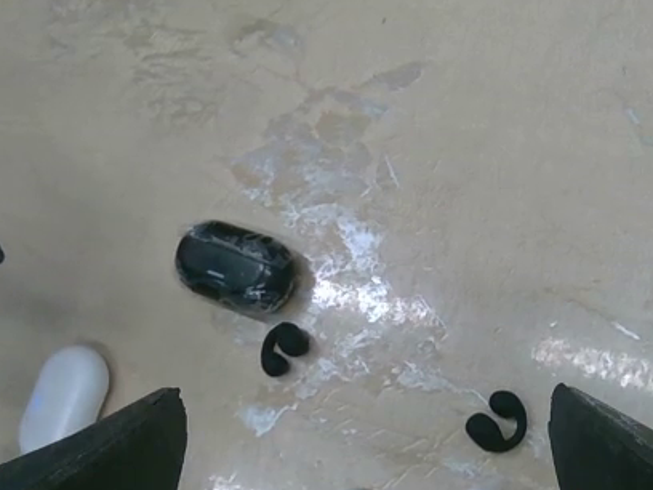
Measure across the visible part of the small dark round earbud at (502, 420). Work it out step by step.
Real size ≈ 2.6 cm
Opposite edges: (479, 446), (521, 402)
Size in pixels = √((521 - 479)² + (446 - 402)²) = 61 px
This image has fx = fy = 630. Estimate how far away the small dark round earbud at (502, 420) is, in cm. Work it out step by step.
Depth = focal length × real size / size in pixels = 630 × 2.6 / 61 = 26.9 cm
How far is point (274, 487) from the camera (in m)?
0.304
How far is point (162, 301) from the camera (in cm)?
34.6
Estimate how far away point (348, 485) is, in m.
0.293
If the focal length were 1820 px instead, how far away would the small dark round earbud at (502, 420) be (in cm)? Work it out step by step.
Depth = focal length × real size / size in pixels = 1820 × 2.6 / 61 = 77.6 cm
